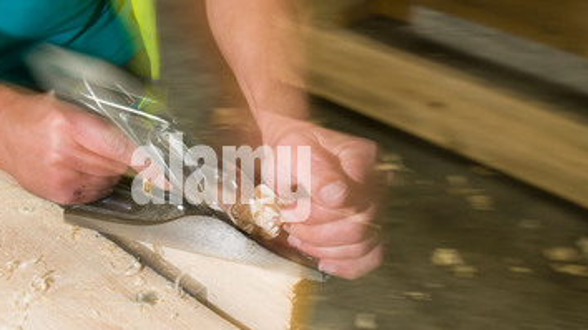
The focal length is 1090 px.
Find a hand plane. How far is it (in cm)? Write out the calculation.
Pixel: (156, 201)
Opposite edges: (37, 48), (319, 281)
Apparent size = √((319 − 37)² + (281 − 48)²) = 366 px
Actual size ≈ 29.0 cm
Distance = focal length × actual size / apparent size = 1090 × 29.0 / 366 = 86.4 cm
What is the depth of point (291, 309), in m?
0.785
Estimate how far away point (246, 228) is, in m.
0.852
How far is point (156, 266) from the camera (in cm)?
85.1
